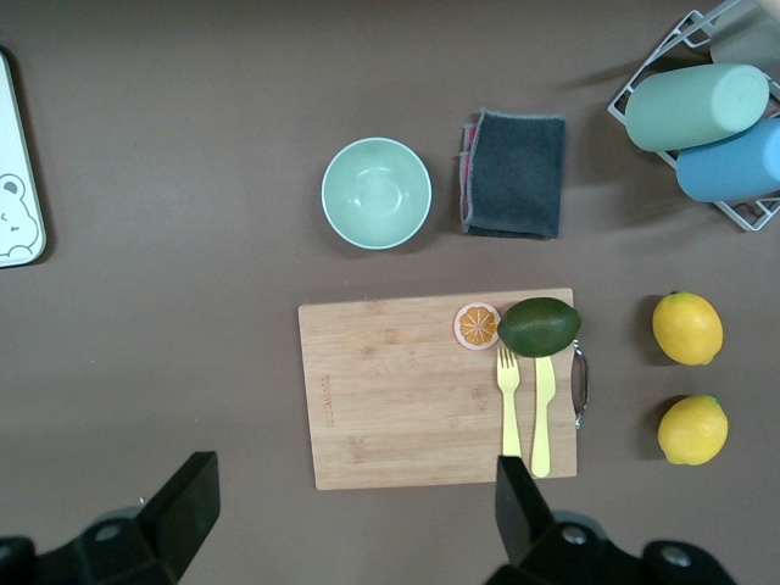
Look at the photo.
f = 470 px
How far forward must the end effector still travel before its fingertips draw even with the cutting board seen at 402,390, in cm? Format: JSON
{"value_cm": 40.6}
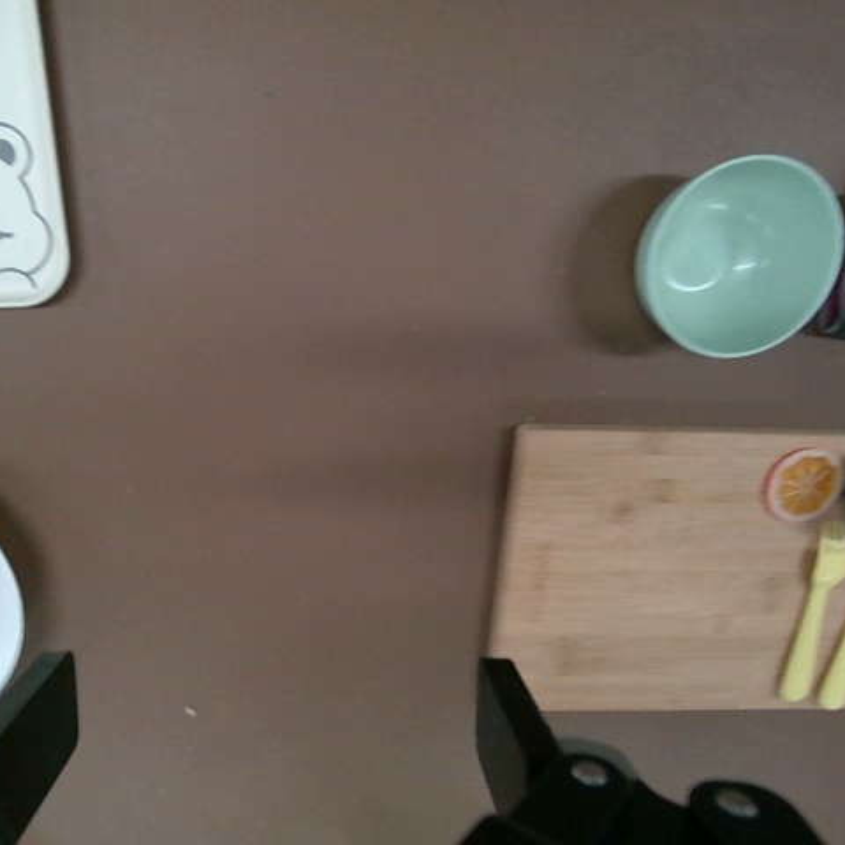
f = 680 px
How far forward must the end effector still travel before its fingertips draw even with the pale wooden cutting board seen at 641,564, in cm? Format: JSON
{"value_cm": 33.9}
